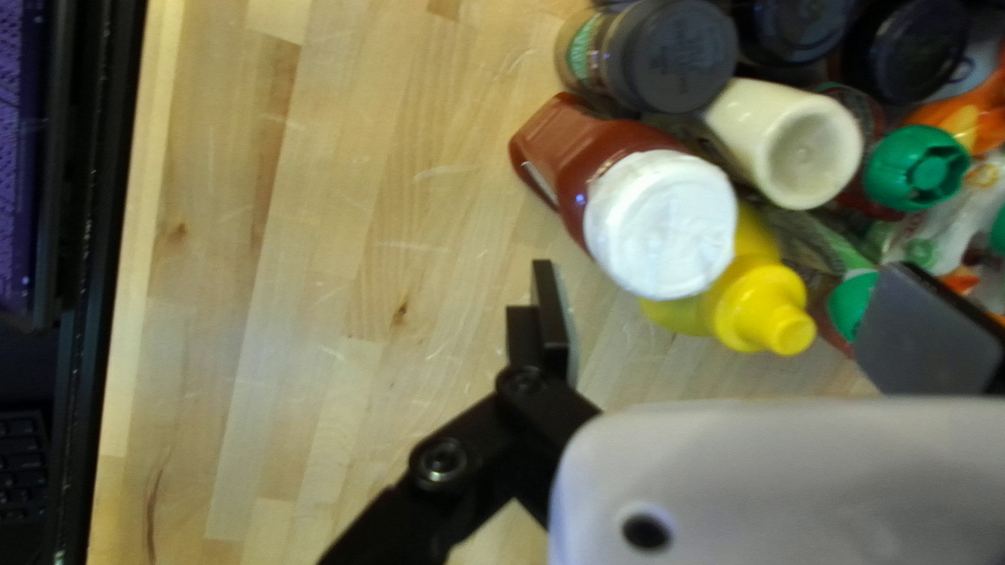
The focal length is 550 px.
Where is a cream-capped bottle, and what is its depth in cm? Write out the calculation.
Location: (801, 146)
Opposite edges: (719, 94), (848, 181)
Apparent size = √((848 - 719)² + (181 - 94)²) = 156 px
Real size ≈ 5.8 cm
Distance from the camera = focal length × real size / apparent size = 550 × 5.8 / 156 = 20.4 cm
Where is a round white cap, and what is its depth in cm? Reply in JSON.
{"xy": [661, 223], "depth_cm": 18.9}
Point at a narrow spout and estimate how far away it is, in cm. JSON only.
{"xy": [774, 303], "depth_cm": 21.4}
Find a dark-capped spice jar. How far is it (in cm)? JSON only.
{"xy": [676, 58], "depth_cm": 20.4}
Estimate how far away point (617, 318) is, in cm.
37.8
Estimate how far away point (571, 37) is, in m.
0.27
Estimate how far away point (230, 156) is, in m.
0.30
